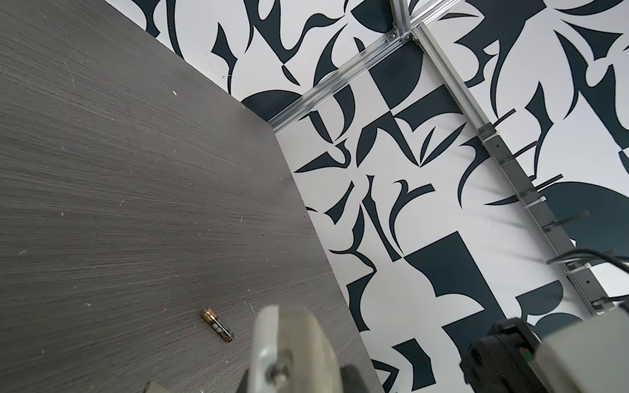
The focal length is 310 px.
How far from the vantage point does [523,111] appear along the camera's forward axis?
0.720 metres

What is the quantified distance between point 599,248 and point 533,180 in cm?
16.4

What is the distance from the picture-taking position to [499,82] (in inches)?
29.38

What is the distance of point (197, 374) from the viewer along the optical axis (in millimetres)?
276

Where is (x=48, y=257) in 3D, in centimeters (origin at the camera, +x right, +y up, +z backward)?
(-18.9, -4.0, -21.1)

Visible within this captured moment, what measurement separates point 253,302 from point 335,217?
1.491ft

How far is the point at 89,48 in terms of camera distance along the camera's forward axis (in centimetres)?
35.6

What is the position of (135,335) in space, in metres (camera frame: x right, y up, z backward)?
(-0.144, -0.104, -0.241)

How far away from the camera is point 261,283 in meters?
0.444

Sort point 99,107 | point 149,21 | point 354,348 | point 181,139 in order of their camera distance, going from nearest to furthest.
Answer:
point 99,107 → point 181,139 → point 149,21 → point 354,348

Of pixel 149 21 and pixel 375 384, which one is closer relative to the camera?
pixel 149 21

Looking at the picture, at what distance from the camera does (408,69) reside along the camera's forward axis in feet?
2.699

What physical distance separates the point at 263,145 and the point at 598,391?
70.4 cm

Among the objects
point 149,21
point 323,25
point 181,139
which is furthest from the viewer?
point 323,25

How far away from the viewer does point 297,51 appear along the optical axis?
0.742 m

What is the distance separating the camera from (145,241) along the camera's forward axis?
295mm

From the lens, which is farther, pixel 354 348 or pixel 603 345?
pixel 354 348

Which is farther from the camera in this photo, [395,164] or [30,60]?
[395,164]

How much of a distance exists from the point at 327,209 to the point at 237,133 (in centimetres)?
32.3

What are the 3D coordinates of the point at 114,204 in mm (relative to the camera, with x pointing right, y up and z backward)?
(-188, -7, -283)

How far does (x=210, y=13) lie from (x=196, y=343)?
0.517m

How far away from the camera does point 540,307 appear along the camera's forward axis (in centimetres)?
65.7

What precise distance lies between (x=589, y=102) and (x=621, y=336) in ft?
2.635
